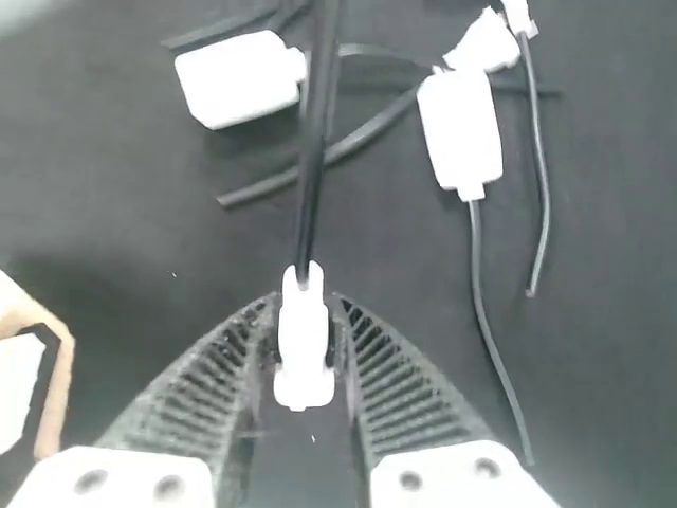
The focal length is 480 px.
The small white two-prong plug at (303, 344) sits 4.7 in from the camera.
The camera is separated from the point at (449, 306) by 9.5 in.
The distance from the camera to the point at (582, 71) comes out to 9.8 in.
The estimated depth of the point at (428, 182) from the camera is 9.6 in.
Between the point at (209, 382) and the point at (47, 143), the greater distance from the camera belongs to the point at (47, 143).
